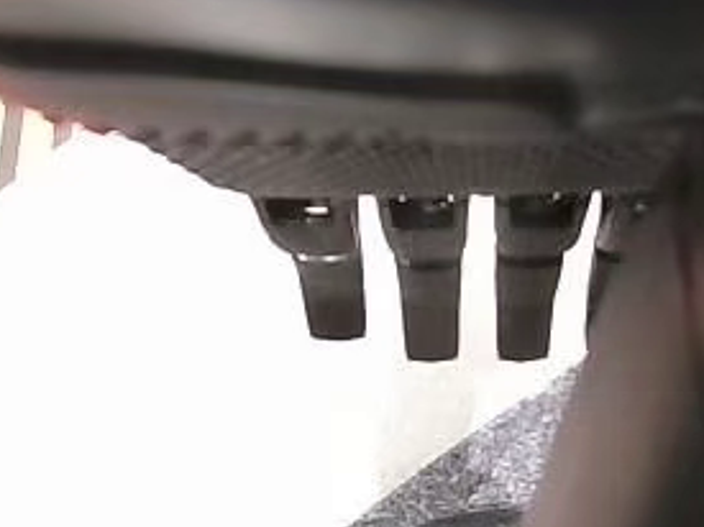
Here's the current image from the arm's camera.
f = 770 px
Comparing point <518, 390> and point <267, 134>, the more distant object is point <518, 390>.
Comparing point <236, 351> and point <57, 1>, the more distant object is point <236, 351>.
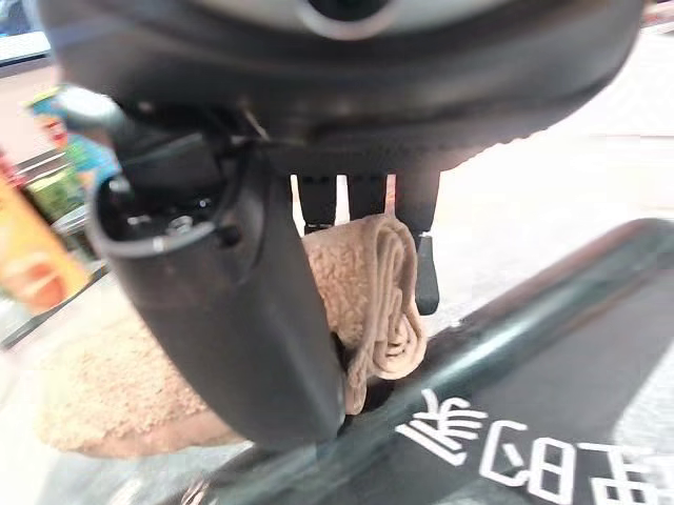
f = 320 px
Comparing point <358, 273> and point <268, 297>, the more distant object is point <358, 273>.
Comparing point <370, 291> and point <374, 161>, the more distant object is point <370, 291>.
